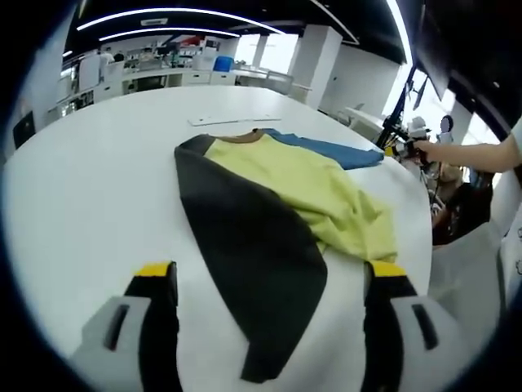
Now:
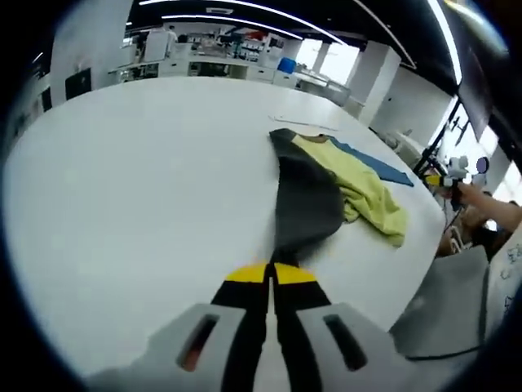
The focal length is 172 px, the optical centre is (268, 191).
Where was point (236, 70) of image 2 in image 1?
[172, 79]
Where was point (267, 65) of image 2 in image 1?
[202, 68]
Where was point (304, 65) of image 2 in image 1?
[243, 62]
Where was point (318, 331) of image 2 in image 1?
on the gripper
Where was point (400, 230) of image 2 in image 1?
[390, 248]
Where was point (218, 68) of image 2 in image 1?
[156, 81]
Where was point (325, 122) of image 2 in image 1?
[262, 114]
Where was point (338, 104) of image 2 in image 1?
[282, 93]
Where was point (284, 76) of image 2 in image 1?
[221, 75]
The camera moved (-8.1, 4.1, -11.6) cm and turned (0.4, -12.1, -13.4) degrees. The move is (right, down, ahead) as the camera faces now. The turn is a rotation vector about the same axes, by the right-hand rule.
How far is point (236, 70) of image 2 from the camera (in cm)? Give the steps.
In image 1: (172, 79)
Lens distortion: too large to triangulate
Depth ≈ 217.9 cm
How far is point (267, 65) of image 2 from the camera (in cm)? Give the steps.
In image 1: (202, 68)
Lens distortion: too large to triangulate
Depth ≈ 202.2 cm
